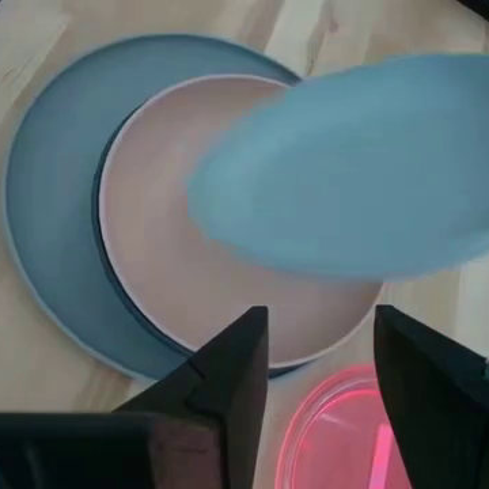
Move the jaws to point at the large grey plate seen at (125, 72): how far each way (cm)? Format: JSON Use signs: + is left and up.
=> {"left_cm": 12.2, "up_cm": 6.3}
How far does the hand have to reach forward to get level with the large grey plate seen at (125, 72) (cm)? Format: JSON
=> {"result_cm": 25.2}
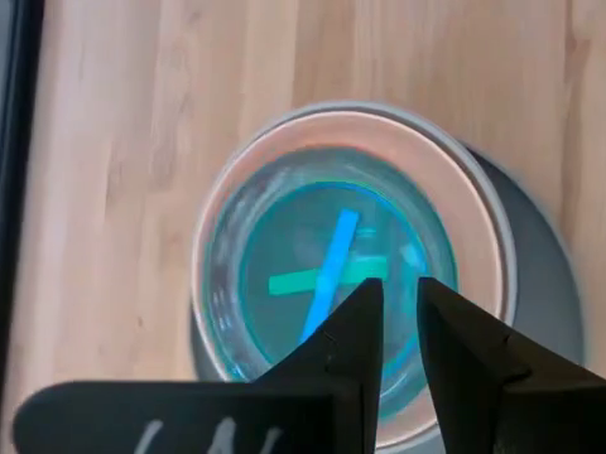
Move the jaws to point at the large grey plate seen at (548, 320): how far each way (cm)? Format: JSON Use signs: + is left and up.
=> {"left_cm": -9.4, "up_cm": -6.8}
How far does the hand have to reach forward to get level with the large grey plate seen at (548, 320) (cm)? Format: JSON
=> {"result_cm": 9.8}
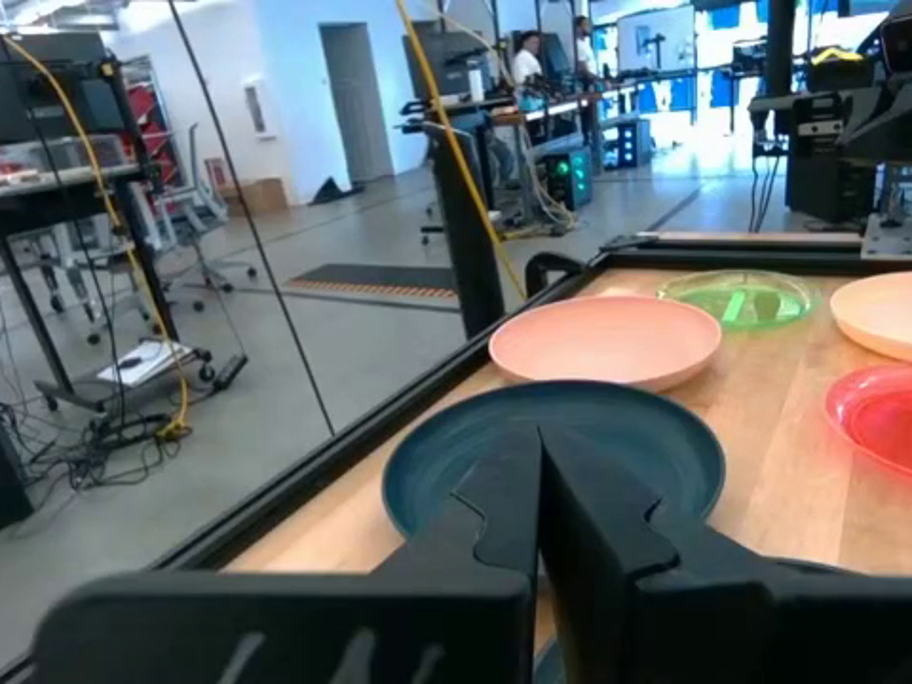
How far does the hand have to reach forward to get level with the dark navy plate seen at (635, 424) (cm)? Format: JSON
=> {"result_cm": 27.1}
